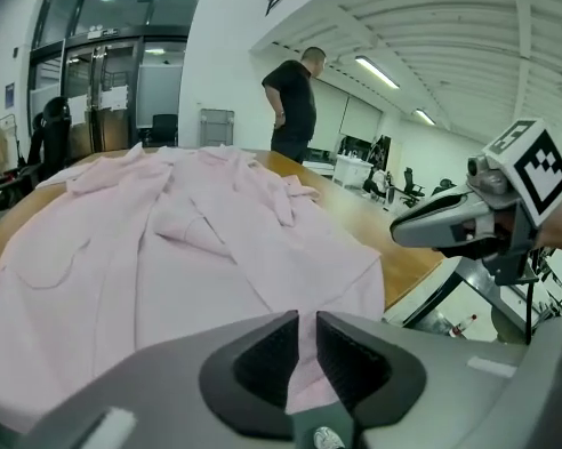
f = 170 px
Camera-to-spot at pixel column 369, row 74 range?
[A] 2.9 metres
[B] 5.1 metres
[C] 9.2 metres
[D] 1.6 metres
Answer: [A]
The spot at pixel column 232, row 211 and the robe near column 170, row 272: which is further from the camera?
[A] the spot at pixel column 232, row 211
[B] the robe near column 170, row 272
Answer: [A]
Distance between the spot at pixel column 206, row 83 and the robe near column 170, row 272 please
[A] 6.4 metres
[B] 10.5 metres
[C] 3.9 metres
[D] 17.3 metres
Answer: [C]
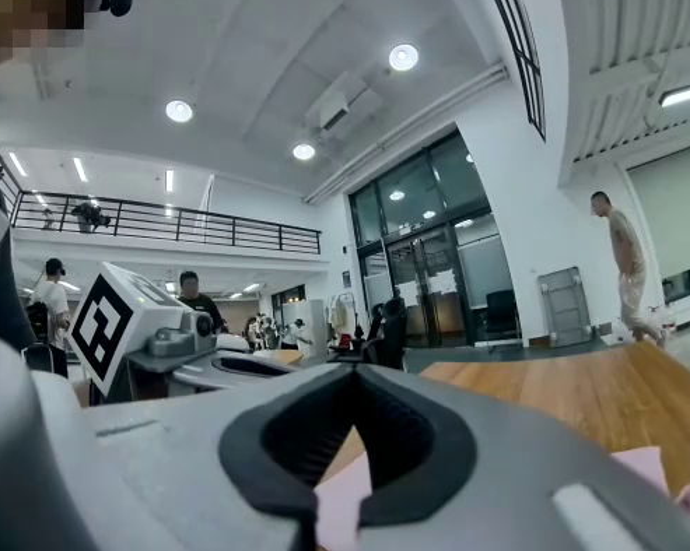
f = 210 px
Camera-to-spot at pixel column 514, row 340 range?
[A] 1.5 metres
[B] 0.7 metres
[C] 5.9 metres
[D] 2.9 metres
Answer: [D]
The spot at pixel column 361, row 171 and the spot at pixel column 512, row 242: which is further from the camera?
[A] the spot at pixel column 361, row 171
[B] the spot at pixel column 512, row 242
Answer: [A]
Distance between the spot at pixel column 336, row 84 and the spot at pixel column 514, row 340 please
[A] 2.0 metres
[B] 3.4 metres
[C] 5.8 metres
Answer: [C]
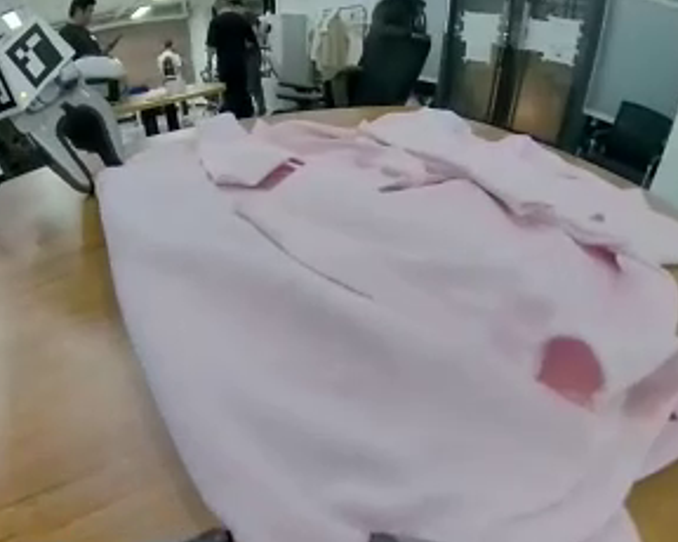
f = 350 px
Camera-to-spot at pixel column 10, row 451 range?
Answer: 0.1 metres
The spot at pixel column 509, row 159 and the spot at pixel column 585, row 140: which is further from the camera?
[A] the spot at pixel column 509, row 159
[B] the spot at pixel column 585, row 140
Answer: [B]
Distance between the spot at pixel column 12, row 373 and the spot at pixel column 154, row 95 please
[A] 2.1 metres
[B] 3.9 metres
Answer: [A]
